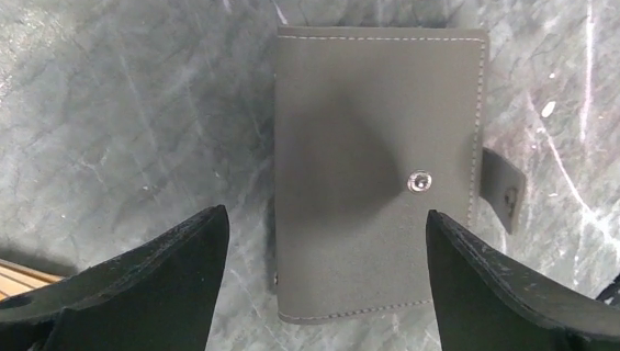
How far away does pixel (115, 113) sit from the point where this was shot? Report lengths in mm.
148 millimeters from the camera.
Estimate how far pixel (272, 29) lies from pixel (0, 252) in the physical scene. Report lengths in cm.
I get 10.8 centimeters.
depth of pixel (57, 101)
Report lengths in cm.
About 14.2 centimeters from the camera.
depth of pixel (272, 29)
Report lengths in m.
Estimated at 0.156 meters.
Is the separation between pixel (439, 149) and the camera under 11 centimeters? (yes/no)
No.
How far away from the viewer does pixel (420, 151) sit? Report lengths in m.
I'd estimate 0.164 meters.
